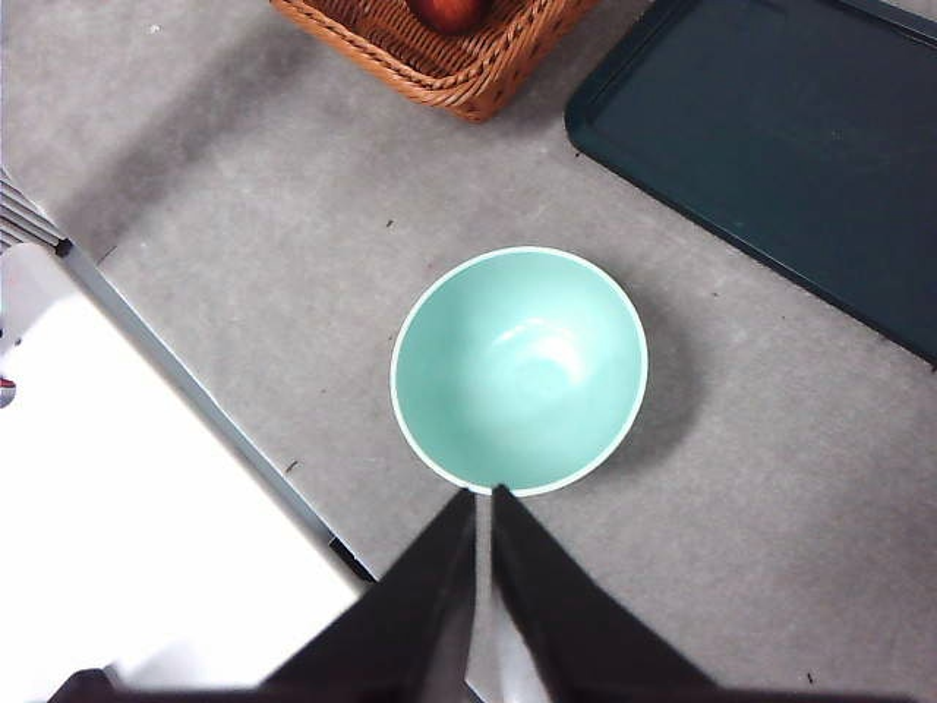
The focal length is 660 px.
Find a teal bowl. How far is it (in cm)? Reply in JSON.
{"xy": [520, 368], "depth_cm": 36.1}
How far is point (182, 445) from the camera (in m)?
0.404
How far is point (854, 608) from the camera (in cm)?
28.4
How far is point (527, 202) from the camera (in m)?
0.395
